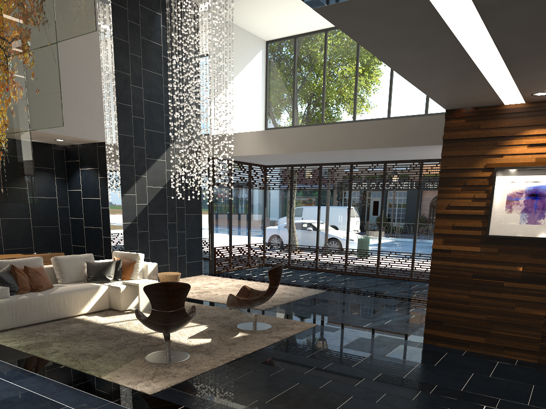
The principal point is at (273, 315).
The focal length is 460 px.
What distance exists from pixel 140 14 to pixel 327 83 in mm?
4701

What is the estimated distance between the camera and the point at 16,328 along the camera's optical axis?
20.3 ft

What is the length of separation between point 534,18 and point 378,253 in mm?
8727

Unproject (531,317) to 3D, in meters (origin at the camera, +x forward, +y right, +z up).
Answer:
(5.18, 2.91, -0.03)

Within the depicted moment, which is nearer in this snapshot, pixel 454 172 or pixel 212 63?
pixel 454 172

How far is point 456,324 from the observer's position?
5.65 m

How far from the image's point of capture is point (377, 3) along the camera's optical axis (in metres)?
2.59

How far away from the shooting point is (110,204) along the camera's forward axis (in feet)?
29.0

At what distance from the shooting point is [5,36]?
143 inches

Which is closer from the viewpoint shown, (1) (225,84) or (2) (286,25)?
(1) (225,84)

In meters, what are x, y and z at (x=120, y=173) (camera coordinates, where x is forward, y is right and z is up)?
(8.95, -2.96, 2.75)

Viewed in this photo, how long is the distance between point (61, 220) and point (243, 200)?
471cm

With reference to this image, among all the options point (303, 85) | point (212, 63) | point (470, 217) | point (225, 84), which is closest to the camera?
point (470, 217)

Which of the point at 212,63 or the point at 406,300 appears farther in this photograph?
the point at 212,63

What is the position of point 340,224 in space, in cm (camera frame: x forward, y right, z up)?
(1192, 175, 235)

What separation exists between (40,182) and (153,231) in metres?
2.31

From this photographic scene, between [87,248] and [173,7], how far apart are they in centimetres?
486

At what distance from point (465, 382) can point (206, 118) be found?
260 inches

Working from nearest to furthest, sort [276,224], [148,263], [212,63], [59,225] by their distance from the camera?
[148,263] → [59,225] → [212,63] → [276,224]

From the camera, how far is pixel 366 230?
37.9ft

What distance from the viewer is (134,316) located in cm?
701

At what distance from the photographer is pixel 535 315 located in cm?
516

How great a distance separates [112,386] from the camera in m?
4.30
